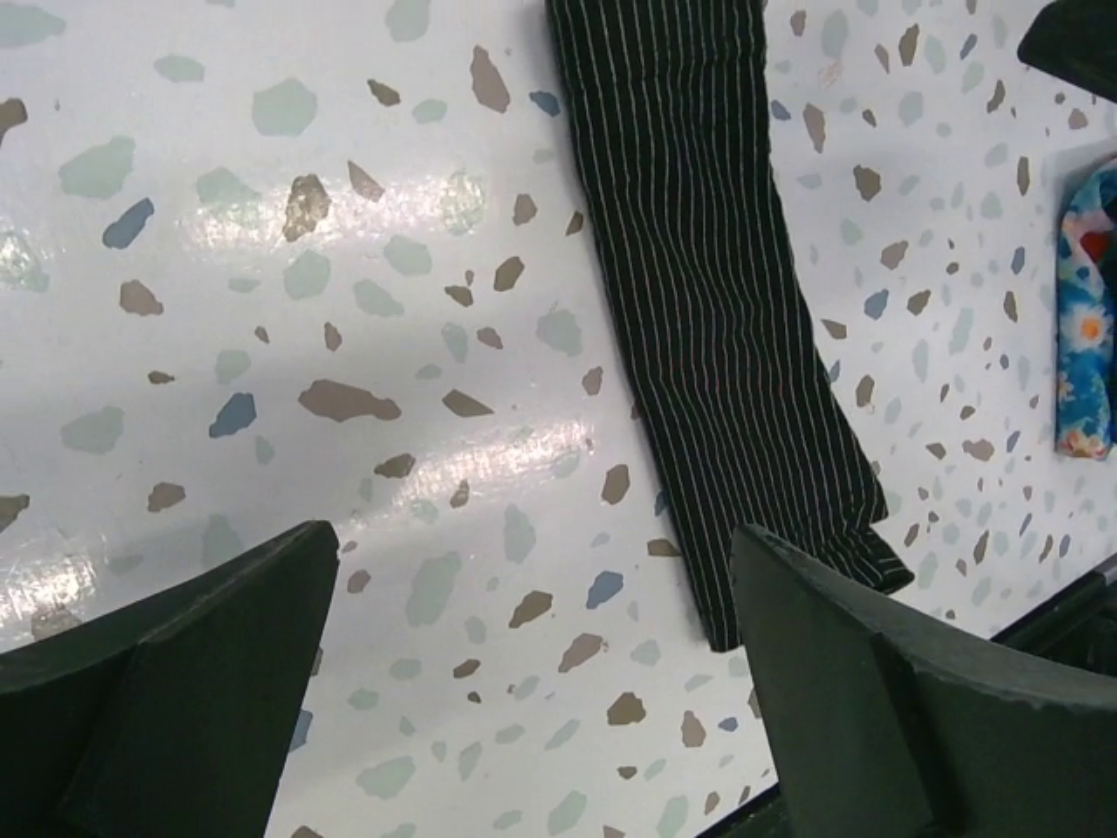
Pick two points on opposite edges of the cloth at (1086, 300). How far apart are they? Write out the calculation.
True size ≈ 16.0 cm
Endpoints: (1086, 182), (1086, 456)
Apparent size = 456 − 182 = 274 px
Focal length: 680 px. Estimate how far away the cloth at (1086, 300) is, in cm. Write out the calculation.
Depth = focal length × true size / apparent size = 680 × 16.0 / 274 = 39.7 cm
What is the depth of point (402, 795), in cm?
24.0
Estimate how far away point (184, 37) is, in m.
0.18
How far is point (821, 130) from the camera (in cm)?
29.7
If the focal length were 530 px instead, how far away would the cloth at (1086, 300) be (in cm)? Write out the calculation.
Depth = focal length × true size / apparent size = 530 × 16.0 / 274 = 30.9 cm
